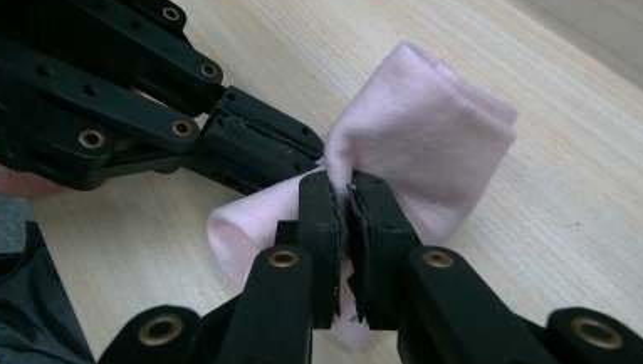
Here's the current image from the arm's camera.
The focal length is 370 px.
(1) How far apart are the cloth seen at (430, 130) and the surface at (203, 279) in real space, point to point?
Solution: They're about 10 centimetres apart.
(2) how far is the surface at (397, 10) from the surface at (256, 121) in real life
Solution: Best guess: 10 centimetres.
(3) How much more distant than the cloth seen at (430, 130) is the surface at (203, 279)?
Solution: Around 5 centimetres deeper.
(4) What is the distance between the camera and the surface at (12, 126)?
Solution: Around 8 centimetres.
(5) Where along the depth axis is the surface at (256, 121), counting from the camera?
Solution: 11 centimetres.
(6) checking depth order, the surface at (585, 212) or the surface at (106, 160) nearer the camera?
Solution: Should be the surface at (106, 160).
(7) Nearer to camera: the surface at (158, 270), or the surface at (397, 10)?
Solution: The surface at (158, 270), I think.
